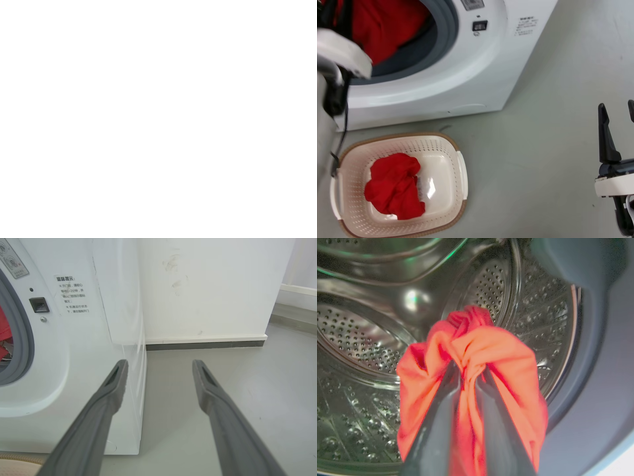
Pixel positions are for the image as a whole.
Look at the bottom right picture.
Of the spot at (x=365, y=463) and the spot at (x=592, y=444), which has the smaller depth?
The spot at (x=592, y=444).
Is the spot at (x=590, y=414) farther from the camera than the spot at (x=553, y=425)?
No.
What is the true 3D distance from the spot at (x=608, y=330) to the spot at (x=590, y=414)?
About 9.0 centimetres.
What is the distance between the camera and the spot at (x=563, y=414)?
About 20.3 centimetres.
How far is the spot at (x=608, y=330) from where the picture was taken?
About 14.0 centimetres.
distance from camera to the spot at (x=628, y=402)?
About 13.8 centimetres.
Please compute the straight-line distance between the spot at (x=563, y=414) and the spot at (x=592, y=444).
About 4.2 centimetres.
